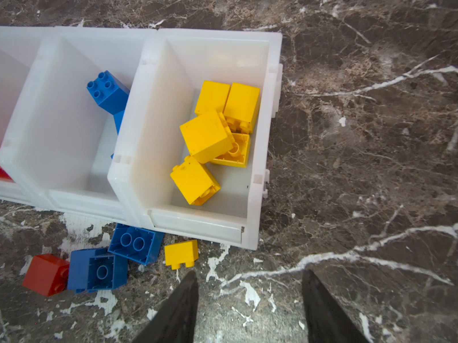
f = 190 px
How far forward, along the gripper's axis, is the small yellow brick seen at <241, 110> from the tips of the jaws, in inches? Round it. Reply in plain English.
6 inches or so.

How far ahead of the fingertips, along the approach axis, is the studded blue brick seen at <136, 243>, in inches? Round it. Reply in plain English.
4 inches in the pointing direction.

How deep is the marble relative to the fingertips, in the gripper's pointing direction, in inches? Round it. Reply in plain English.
Around 4 inches to go.

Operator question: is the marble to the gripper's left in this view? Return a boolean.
False

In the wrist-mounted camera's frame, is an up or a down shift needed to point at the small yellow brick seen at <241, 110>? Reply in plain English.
Up from the camera's view.

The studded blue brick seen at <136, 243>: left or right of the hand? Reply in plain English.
I'd say left.

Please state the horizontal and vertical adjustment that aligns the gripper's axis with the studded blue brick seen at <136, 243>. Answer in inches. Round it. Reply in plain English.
It's 5 inches to the left and 3 inches down.

